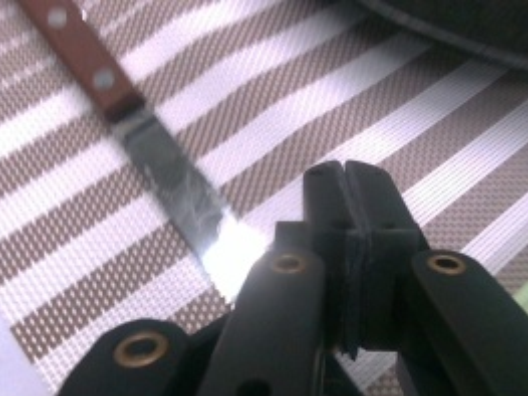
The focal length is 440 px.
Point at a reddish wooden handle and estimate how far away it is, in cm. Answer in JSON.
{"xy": [113, 87], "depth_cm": 12.5}
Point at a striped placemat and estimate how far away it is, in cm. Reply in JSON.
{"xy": [288, 85], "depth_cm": 13.3}
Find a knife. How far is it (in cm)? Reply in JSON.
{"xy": [225, 246], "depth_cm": 11.6}
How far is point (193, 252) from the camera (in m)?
0.116
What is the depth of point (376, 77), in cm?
13.6
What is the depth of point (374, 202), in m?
0.092
